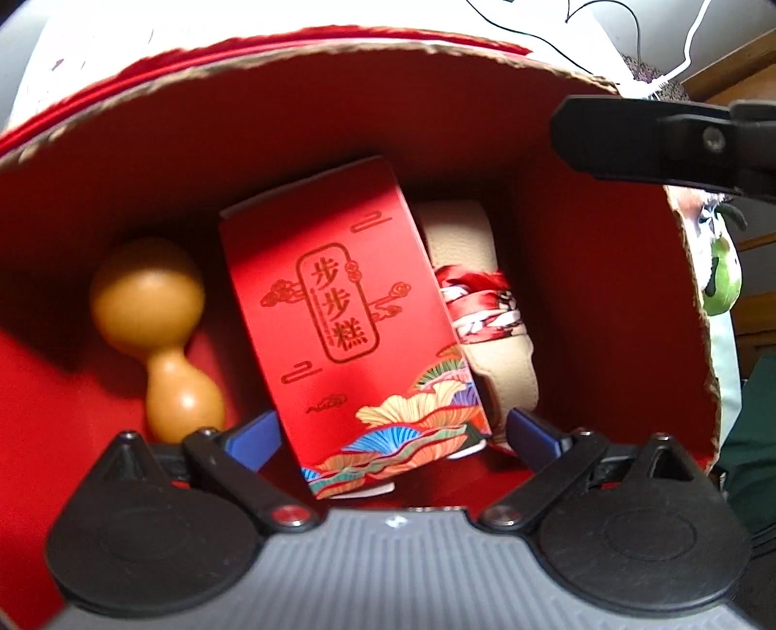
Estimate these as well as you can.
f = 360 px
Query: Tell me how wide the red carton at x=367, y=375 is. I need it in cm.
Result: Something like 7.7 cm.
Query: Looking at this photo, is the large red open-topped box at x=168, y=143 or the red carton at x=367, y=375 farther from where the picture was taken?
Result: The farther one is the red carton.
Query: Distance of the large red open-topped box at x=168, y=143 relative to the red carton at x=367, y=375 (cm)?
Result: Around 11.2 cm, point to point.
